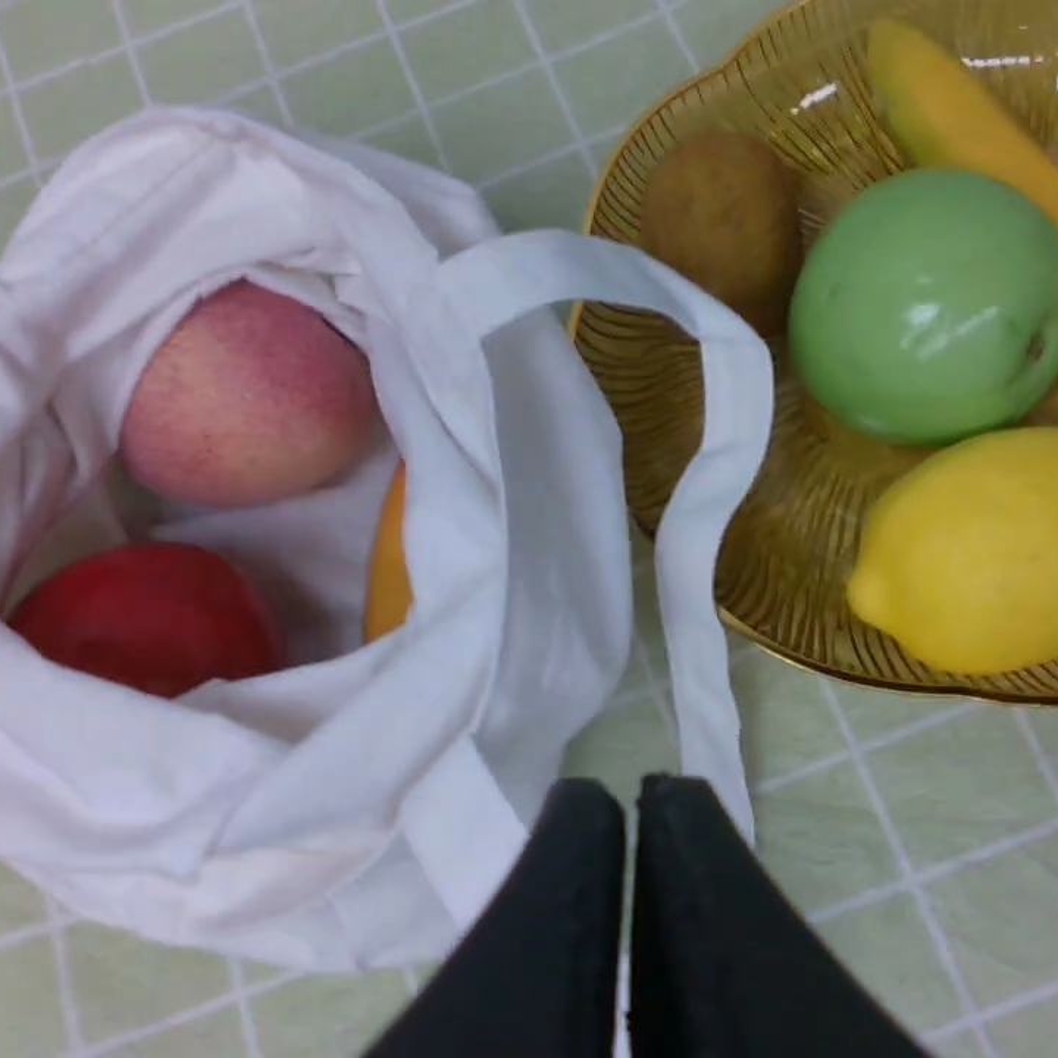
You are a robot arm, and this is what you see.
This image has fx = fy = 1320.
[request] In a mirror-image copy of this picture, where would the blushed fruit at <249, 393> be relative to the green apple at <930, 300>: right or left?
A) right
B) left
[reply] A
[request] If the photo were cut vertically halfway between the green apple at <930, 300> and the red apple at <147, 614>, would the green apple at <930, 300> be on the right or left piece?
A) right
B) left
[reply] A
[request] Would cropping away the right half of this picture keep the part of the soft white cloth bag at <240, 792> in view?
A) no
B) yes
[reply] B
